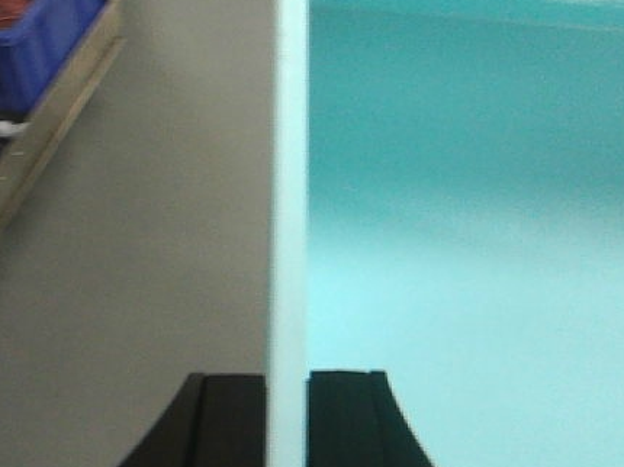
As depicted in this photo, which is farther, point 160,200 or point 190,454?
point 160,200

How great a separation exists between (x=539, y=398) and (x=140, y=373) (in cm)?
114.0

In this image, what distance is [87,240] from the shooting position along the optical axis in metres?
1.412

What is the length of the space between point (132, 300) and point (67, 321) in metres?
0.126

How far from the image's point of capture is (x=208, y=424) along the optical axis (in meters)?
0.101

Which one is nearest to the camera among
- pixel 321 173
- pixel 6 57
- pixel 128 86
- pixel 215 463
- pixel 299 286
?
pixel 215 463

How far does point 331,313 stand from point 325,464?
0.437 ft

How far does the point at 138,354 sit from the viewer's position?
4.245 feet

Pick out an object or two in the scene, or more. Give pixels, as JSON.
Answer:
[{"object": "bin", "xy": [523, 274]}]

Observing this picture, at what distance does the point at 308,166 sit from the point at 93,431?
108.0cm

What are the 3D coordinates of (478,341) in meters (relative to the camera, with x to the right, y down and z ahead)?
(0.048, 0.031, 0.213)

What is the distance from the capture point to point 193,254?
1.456m

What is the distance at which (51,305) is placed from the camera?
1.304 metres

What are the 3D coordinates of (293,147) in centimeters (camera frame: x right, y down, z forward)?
(-0.4, -1.8, 14.8)

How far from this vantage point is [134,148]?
160.6cm

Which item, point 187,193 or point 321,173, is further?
point 187,193

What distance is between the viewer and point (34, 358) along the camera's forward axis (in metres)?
1.246

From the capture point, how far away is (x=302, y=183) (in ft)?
0.473
